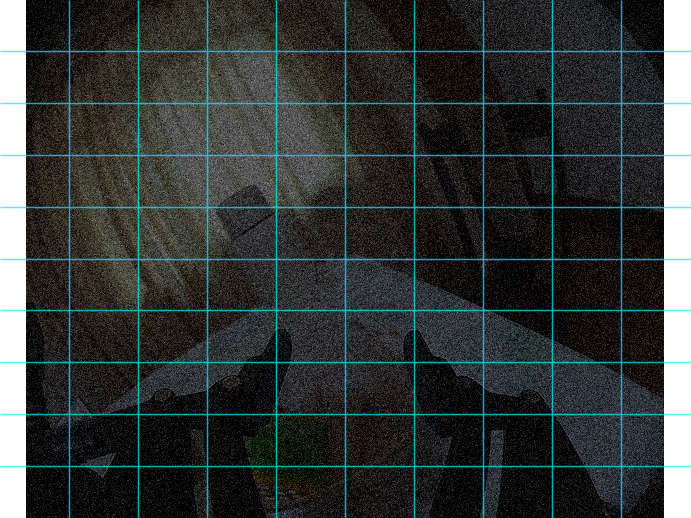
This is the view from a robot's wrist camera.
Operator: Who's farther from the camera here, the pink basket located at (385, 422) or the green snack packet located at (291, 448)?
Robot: the pink basket
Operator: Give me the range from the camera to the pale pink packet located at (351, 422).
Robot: Approximately 7.2 inches.
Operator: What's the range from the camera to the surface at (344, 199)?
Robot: About 40.0 inches.
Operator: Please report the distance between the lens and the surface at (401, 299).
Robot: It's roughly 13.6 inches from the lens.
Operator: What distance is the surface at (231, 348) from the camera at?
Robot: I'd say 17.7 inches.
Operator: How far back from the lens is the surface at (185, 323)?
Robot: Looks like 33.1 inches.
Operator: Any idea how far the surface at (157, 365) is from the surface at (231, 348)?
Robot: roughly 29.6 inches
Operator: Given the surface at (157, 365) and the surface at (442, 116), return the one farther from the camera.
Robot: It would be the surface at (442, 116).
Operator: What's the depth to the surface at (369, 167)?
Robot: 38.4 inches from the camera.
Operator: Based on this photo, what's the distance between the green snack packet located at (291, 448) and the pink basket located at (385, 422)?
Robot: Best guess: 3.2 inches.
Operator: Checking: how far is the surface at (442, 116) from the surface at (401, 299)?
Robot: I get 51.5 inches.
